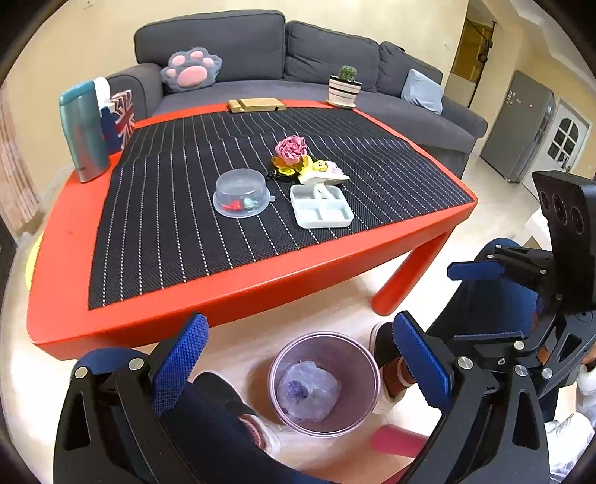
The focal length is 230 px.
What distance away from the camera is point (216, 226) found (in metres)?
0.205

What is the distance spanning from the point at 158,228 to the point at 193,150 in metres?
0.153

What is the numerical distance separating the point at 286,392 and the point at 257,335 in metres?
0.182

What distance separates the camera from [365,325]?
2.177ft

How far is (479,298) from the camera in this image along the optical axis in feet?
0.840

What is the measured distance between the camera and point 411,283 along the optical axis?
22.46 inches

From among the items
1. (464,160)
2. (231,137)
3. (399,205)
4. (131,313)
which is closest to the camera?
(131,313)

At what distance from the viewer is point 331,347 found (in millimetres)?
462

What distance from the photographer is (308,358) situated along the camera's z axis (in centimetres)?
53.0

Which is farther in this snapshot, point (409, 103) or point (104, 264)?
point (409, 103)

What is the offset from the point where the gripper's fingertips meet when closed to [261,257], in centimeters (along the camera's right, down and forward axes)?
(-3.2, -3.0, 5.9)

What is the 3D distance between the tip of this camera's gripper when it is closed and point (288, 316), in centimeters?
54.5

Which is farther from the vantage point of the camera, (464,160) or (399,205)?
(464,160)

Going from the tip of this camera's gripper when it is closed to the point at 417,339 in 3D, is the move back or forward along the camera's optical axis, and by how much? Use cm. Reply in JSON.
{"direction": "back", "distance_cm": 4.7}

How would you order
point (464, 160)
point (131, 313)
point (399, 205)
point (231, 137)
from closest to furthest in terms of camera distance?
point (131, 313)
point (399, 205)
point (231, 137)
point (464, 160)

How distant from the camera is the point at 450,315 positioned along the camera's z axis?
327mm

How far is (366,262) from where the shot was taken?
0.231m

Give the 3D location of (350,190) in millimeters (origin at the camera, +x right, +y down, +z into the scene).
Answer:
(63, -76, 275)

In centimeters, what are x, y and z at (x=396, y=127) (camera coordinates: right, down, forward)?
(46.5, -60.5, 92.5)

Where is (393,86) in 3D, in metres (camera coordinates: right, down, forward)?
(0.649, -1.146, 1.188)

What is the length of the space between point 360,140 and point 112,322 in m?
0.459

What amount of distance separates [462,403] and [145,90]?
0.864 meters

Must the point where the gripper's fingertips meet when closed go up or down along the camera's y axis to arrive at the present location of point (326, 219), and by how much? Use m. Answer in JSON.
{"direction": "up", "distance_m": 0.066}

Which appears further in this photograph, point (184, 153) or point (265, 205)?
point (184, 153)

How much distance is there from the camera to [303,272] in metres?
0.189

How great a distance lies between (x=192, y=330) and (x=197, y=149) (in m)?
0.286

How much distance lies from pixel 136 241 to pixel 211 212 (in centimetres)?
8.3
